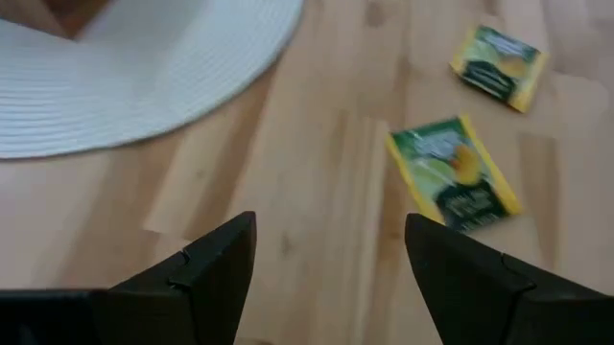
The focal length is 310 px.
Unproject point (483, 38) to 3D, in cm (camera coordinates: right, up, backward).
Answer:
(14.7, 11.6, -26.0)

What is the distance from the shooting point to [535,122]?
23.2 centimetres

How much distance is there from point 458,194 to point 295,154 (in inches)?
4.19

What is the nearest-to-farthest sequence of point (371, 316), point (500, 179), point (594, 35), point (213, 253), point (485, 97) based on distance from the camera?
point (213, 253)
point (371, 316)
point (500, 179)
point (485, 97)
point (594, 35)

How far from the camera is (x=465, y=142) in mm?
215

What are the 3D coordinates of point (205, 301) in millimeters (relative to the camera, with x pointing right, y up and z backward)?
(-21, -26, -64)

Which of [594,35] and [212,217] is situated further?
[594,35]

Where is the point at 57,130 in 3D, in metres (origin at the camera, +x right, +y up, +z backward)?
(-0.160, 0.028, -0.194)

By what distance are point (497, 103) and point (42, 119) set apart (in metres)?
0.318

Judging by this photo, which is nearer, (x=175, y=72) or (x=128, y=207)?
(x=128, y=207)

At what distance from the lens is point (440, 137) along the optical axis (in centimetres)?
21.4

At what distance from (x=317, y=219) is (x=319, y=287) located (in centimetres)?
3.9

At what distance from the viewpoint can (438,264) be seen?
0.085m

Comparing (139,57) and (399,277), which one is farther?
(139,57)

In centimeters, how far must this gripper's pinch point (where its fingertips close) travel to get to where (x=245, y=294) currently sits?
3.8

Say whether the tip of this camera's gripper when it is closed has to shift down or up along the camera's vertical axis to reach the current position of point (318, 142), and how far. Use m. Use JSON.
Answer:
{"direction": "up", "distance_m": 0.041}

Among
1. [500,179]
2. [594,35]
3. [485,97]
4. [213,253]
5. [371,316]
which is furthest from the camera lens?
[594,35]

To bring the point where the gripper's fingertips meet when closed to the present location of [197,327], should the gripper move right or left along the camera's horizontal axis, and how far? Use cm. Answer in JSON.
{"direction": "left", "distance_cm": 3.2}

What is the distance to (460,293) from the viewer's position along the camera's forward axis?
76 millimetres

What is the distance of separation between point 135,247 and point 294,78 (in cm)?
15.3

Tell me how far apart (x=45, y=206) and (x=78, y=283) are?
5.1 centimetres

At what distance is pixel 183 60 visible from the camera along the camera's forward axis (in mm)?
227

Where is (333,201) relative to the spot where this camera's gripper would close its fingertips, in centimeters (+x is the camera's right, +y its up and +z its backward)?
(0.5, 0.3, -8.2)

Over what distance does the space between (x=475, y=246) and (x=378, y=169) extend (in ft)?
0.412

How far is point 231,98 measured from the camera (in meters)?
0.218

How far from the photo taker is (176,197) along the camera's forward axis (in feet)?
0.604

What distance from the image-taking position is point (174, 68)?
22.3 centimetres
